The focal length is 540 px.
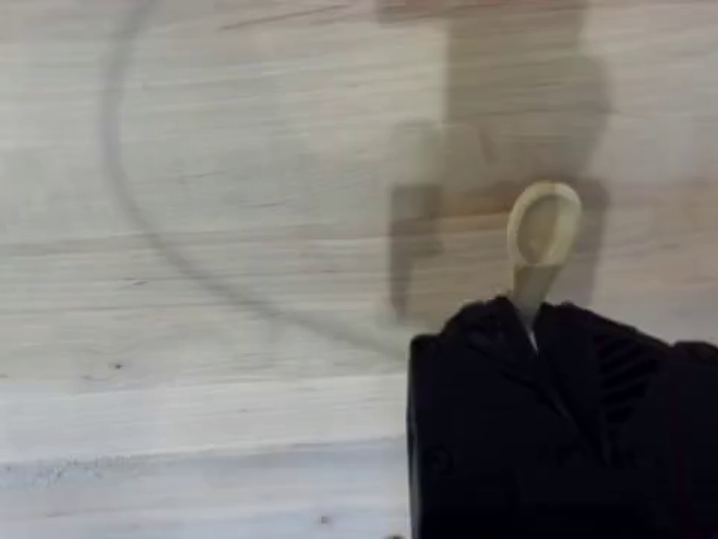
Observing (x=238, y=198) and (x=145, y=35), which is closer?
(x=145, y=35)

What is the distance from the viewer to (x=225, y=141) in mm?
265

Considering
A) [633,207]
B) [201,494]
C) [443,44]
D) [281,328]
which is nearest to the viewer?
[443,44]

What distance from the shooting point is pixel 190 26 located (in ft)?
0.803

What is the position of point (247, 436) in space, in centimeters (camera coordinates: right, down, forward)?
(-6.6, 10.1, 33.3)

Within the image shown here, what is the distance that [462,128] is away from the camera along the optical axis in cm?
25.5

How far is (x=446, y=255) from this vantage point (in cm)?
28.2

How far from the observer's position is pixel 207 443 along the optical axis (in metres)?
0.337

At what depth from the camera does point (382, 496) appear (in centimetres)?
34.8

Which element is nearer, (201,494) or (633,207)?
(633,207)

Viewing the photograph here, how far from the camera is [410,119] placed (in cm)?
25.5

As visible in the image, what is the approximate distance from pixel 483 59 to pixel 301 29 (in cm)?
8.2

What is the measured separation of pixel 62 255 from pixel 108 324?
0.043 meters

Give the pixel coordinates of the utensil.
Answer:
[543, 225]

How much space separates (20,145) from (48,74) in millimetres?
39

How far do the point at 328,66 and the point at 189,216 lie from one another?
10.2 cm

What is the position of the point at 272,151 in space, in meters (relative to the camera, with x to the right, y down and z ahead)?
(-0.041, -0.056, 0.265)

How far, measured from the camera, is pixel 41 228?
28.8cm
